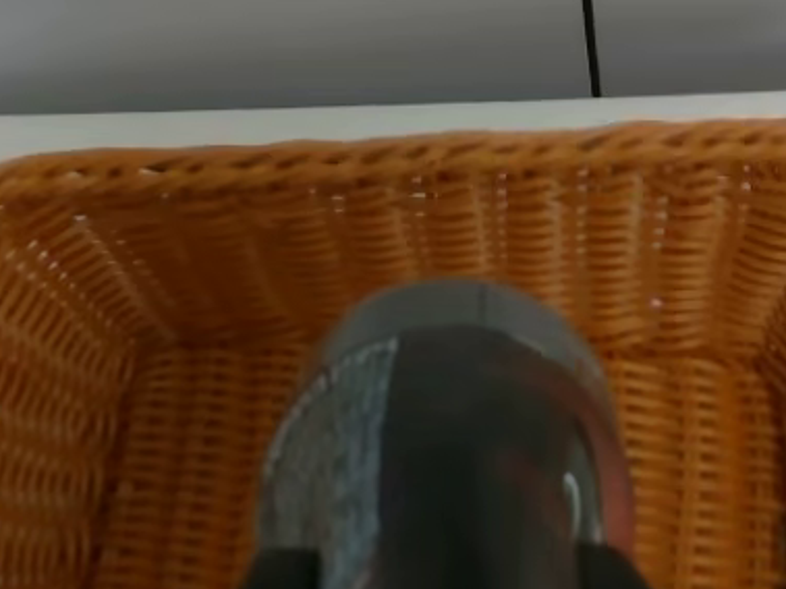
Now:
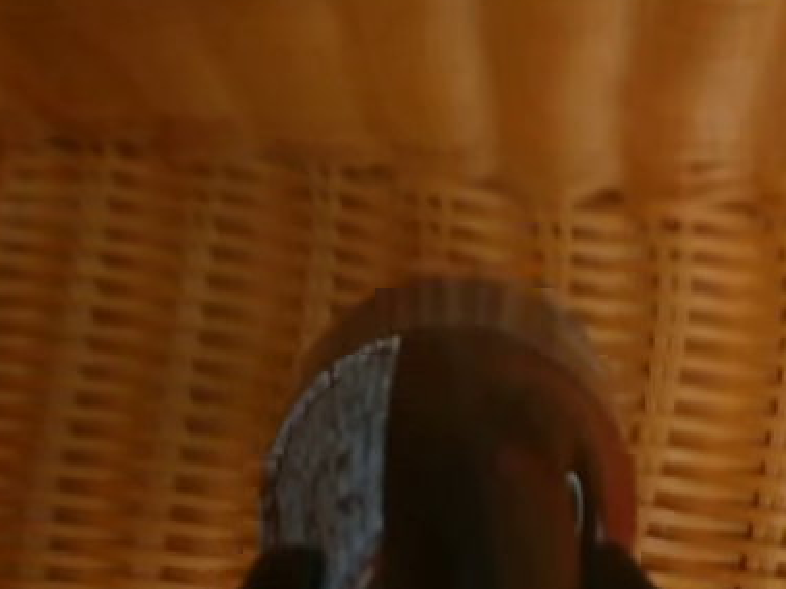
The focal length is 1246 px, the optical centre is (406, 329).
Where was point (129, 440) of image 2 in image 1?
[226, 512]
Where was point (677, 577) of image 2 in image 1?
hidden
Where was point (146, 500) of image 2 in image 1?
[236, 546]
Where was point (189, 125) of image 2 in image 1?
[260, 325]
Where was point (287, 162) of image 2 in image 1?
[317, 344]
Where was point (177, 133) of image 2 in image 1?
[253, 331]
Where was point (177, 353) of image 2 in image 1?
[254, 458]
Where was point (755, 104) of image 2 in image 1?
[568, 280]
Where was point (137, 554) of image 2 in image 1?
[231, 579]
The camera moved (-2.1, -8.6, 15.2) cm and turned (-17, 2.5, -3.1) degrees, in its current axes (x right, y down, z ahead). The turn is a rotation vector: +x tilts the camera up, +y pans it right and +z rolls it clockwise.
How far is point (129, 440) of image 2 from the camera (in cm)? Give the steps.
In image 1: (226, 512)
Lens distortion: small
With the camera's turn undone = (226, 512) rotated by (17, -2.5, 3.1) degrees = (170, 128)
Shift in y = 128 - 440 = -312 px
Pixels from centre = 128 - 329 = -201 px
Depth = (focal length * move down - pixels from centre * move ahead) / shift = (1246 * (-8.6) - (-201) * 15.2) / (-312) = (-10715.6 - (-3055.2)) / (-312) = -7660.4 / (-312) = 24.6 cm
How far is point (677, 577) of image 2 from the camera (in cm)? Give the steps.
In image 1: hidden, so can't triangulate
Depth by eye ~ 22.7 cm
